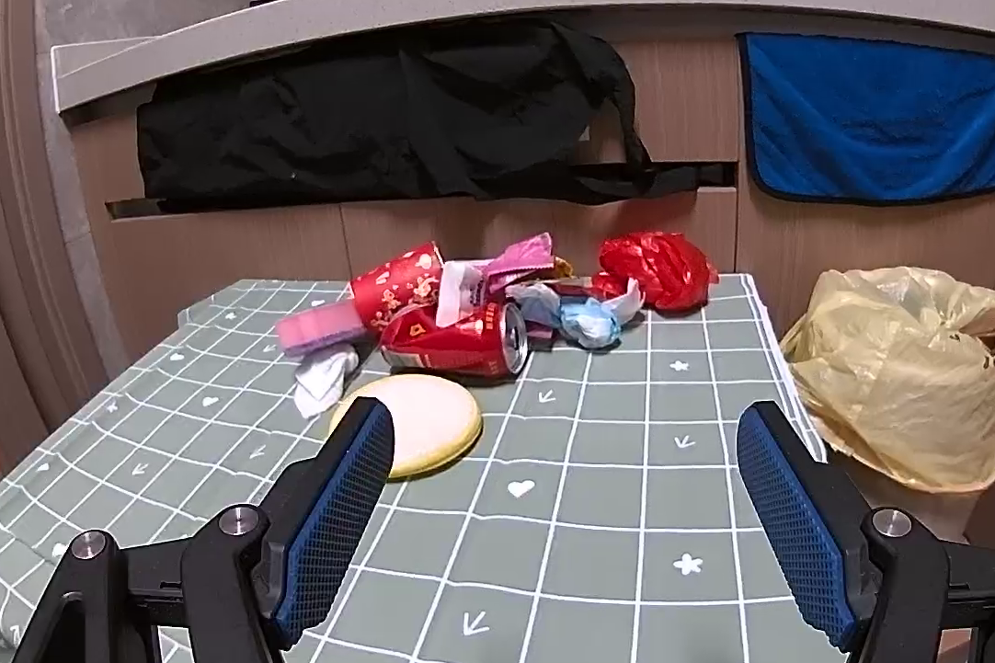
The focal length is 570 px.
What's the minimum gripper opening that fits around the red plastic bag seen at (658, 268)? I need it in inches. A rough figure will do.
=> approx. 3 inches
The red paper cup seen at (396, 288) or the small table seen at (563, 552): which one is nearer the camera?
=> the small table
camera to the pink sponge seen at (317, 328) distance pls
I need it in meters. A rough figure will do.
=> approx. 0.40 meters
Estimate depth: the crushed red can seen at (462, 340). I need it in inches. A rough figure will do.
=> approx. 16 inches
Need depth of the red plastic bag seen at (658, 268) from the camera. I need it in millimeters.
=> approx. 499 millimeters
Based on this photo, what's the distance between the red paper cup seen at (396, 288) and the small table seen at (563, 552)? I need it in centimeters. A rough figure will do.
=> approx. 27 centimeters
